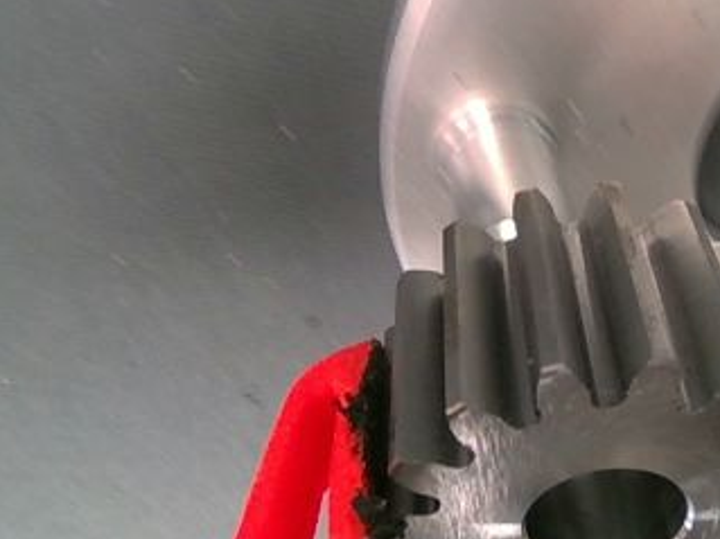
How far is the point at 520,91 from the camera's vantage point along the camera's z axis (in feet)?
0.35

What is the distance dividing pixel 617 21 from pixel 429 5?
2.3cm

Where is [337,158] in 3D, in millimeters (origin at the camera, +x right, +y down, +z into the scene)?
(-3, -15, 122)

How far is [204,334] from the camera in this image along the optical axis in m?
0.14

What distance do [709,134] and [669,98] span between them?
14mm

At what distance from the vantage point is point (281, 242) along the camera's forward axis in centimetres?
13.1

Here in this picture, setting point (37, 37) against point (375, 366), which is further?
point (37, 37)

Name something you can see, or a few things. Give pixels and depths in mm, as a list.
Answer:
- held gear [599,445]: 74 mm

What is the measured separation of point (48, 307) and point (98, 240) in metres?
0.01

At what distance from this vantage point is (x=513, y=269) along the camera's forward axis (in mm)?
82

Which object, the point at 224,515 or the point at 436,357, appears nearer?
the point at 436,357

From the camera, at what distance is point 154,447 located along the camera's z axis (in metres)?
0.16

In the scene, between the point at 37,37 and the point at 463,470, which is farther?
the point at 37,37

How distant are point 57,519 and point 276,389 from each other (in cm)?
5.0

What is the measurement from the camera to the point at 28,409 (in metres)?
0.15

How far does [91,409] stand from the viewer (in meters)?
0.15

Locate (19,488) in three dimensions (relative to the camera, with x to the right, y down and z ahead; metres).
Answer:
(-0.057, 0.037, 0.165)

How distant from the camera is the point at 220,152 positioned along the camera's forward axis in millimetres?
121
